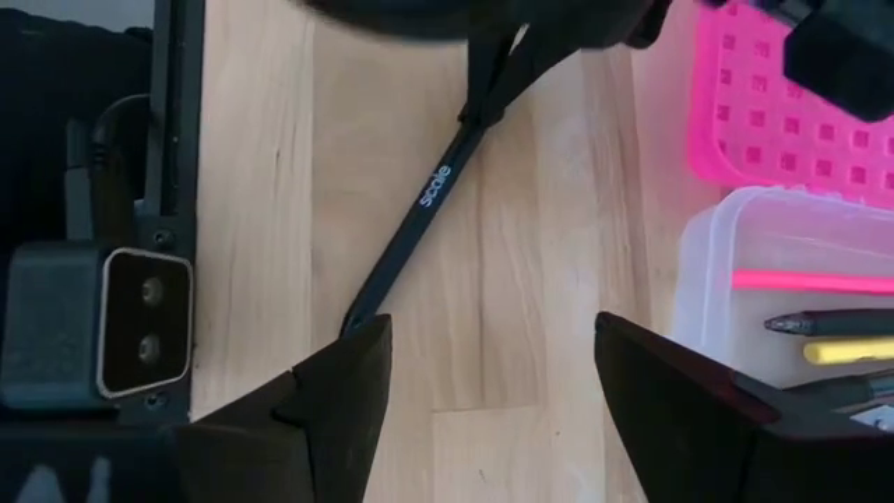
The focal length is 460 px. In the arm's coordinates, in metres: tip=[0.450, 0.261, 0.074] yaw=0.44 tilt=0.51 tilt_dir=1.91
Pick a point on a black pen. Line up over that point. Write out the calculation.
Black pen: at (845, 322)
Going straight down, the gripper lands at: (466, 325)
Offset right in the picture ≈ 0.149 m
Offset up in the picture ≈ 0.002 m
Picture right, in the arm's axes = (cos(yaw), sin(yaw)) = (cos(0.44), sin(0.44)) = (0.905, 0.426)
Picture up, in the arm's axes = (-sin(yaw), cos(yaw)) = (-0.426, 0.905)
Move = offset right × picture right + offset up × picture up = 0.149 × (0.905, 0.426) + 0.002 × (-0.426, 0.905) = (0.134, 0.065) m
Goal = tip + move = (0.450, 0.261) + (0.134, 0.065) = (0.584, 0.326) m
Distance to move = √(0.134² + 0.065²) = 0.149 m
Lined up already (within 0.02 m)? 0.149 ≥ 0.02, so no
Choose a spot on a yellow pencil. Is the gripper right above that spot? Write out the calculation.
Yellow pencil: at (840, 351)
Going straight down, the gripper lands at: (466, 325)
Offset right in the picture ≈ 0.146 m
Offset up in the picture ≈ -0.010 m
Picture right, in the arm's axes = (cos(yaw), sin(yaw)) = (cos(0.44), sin(0.44)) = (0.905, 0.426)
Picture up, in the arm's axes = (-sin(yaw), cos(yaw)) = (-0.426, 0.905)
Move = offset right × picture right + offset up × picture up = 0.146 × (0.905, 0.426) + (-0.010) × (-0.426, 0.905) = (0.136, 0.053) m
Goal = tip + move = (0.450, 0.261) + (0.136, 0.053) = (0.586, 0.314) m
Distance to move = √(0.136² + 0.053²) = 0.146 m
Lined up (within 0.02 m)? 0.146 ≥ 0.02, so no
